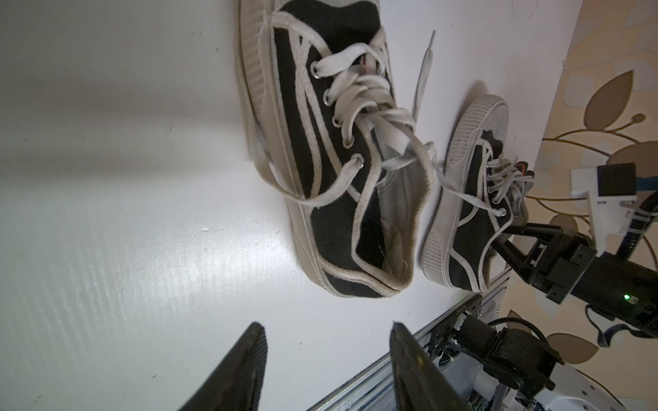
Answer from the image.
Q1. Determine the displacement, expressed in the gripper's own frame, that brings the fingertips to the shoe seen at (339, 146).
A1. 0.7 centimetres right, 5.5 centimetres up, 7.5 centimetres forward.

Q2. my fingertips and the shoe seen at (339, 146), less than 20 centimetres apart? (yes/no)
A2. Yes.

